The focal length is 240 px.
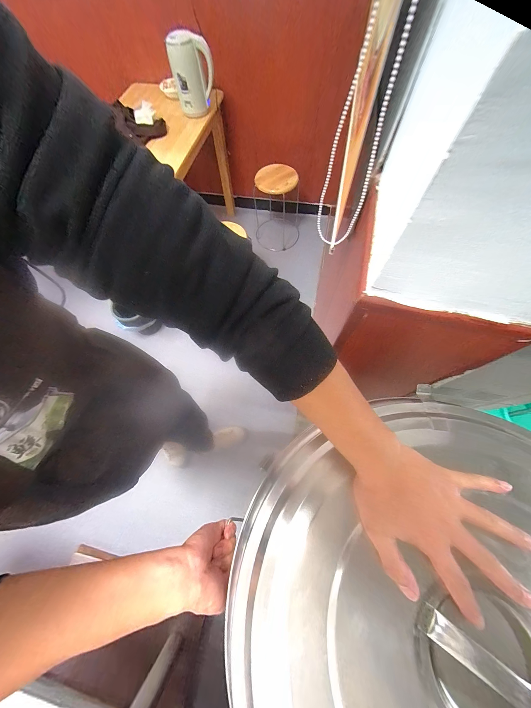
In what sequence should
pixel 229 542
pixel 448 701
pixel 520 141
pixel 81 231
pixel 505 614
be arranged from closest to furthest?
pixel 81 231 < pixel 520 141 < pixel 448 701 < pixel 505 614 < pixel 229 542

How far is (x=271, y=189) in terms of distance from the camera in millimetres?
1454

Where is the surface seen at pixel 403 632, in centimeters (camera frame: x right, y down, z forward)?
(14.1, 28.4, 24.1)

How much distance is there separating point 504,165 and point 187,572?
534mm

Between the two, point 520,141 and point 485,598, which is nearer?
point 520,141

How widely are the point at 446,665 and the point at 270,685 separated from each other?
0.174 metres

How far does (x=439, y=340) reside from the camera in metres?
0.410

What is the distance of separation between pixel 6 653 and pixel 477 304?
2.149 feet

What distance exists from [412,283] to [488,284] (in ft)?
0.284

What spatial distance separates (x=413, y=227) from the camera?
0.266 meters

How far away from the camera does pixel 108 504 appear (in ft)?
3.907

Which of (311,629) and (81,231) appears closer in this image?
(81,231)

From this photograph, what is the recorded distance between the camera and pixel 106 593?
0.861 feet

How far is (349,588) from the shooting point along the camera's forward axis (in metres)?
0.266

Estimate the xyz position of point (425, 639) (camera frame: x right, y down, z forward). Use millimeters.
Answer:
(160, 285, 236)

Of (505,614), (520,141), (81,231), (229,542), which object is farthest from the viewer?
(229,542)

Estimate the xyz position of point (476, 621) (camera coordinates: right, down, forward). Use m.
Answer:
(0.211, 0.268, 0.238)

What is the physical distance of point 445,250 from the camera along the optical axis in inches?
11.25

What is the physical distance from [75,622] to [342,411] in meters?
0.349

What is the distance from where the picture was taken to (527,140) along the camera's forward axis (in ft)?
0.600

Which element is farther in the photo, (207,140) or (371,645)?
(207,140)

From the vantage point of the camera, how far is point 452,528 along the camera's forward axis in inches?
10.11

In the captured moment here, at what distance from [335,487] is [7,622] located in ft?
1.167
